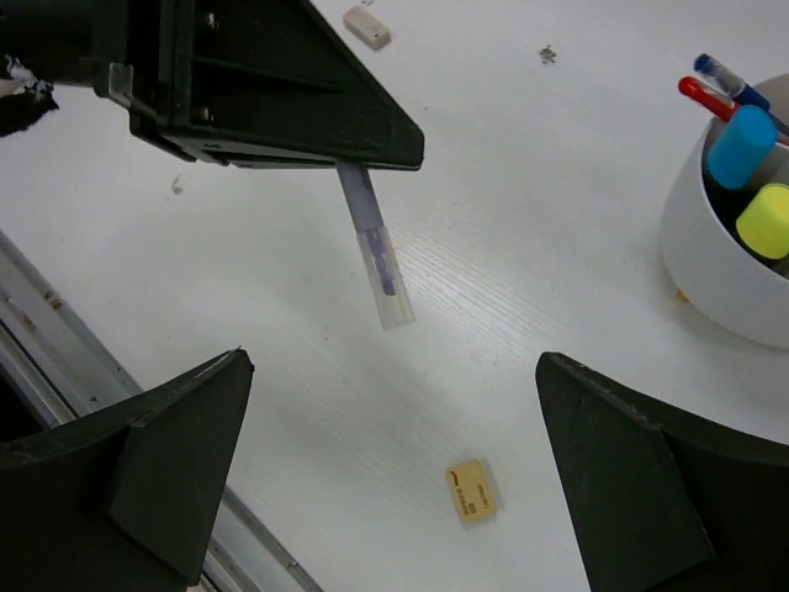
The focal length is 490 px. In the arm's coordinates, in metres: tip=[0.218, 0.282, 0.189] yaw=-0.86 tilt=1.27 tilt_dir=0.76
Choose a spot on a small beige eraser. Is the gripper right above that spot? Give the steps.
Small beige eraser: pixel (475, 505)
Going straight down, the gripper lands at: (443, 438)
Gap right in the picture ≈ 0.018 m
Gap up in the picture ≈ -0.040 m
Picture right, in the arm's axes = (cos(yaw), sin(yaw)) = (cos(-0.86), sin(-0.86)) = (0.652, -0.758)
Picture up, in the arm's axes = (-sin(yaw), cos(yaw)) = (0.758, 0.652)
Move = gap right × picture right + gap up × picture up = 0.018 × (0.652, -0.758) + (-0.040) × (0.758, 0.652) = (-0.019, -0.040) m
Goal = tip + move = (0.218, 0.282) + (-0.019, -0.040) = (0.199, 0.242) m
Distance to move = √((-0.019)² + (-0.040)²) = 0.044 m
Lined up (within 0.02 m)? 0.044 ≥ 0.02, so no
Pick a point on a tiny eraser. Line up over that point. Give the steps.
Tiny eraser: pixel (358, 19)
Going straight down, the gripper lands at: (443, 438)
Gap right in the picture ≈ -0.065 m
Gap up in the picture ≈ 0.396 m
Picture right, in the arm's axes = (cos(yaw), sin(yaw)) = (cos(-0.86), sin(-0.86)) = (0.652, -0.758)
Picture up, in the arm's axes = (-sin(yaw), cos(yaw)) = (0.758, 0.652)
Move = gap right × picture right + gap up × picture up = -0.065 × (0.652, -0.758) + 0.396 × (0.758, 0.652) = (0.258, 0.307) m
Goal = tip + move = (0.218, 0.282) + (0.258, 0.307) = (0.476, 0.589) m
Distance to move = √(0.258² + 0.307²) = 0.401 m
Lined up before moving (within 0.02 m)? 0.401 ≥ 0.02, so no
